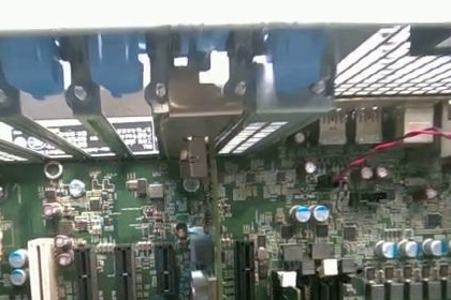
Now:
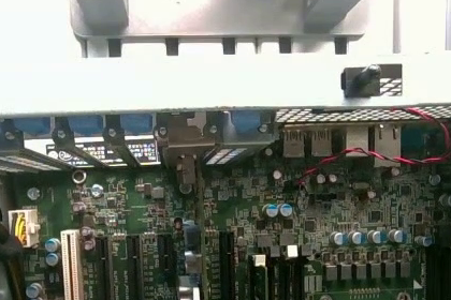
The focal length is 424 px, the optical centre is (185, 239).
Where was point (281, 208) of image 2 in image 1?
[315, 210]
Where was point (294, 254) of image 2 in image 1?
[333, 270]
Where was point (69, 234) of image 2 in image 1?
[39, 244]
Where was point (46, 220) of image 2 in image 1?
[12, 226]
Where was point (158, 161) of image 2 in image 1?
[156, 149]
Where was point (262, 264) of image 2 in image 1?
[292, 283]
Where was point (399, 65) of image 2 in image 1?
out of view
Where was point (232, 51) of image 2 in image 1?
hidden
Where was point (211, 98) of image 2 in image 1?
[252, 2]
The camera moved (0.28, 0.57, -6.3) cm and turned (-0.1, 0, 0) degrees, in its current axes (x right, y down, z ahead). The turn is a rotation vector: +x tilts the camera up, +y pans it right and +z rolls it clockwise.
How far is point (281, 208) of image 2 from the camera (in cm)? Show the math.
Same point in image 1: (315, 210)
Lens distortion: small
Corrected for the turn = (315, 210) rotated by (0.1, 0, 0) degrees = (315, 209)
Disparity in x = 315 - 281 = 34 px
Pixels from centre = 315 - 185 = 130 px
Depth = (focal length * move right - pixels from centre * move ahead) / disparity = (424 * 0.28 - 130 * (-6.3)) / 34 = (118.72 - (-819)) / 34 = 937.72 / 34 = 27.6 cm
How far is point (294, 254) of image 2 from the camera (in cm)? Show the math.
Same point in image 1: (333, 270)
Lens distortion: small
Corrected for the turn = (333, 270) rotated by (0.1, 0, 0) degrees = (333, 269)
Disparity in x = 333 - 294 = 39 px
Pixels from centre = 333 - 185 = 148 px
Depth = (focal length * move right - pixels from centre * move ahead) / disparity = (424 * 0.28 - 148 * (-6.3)) / 39 = (118.72 - (-932.4)) / 39 = 1051.12 / 39 = 27.0 cm
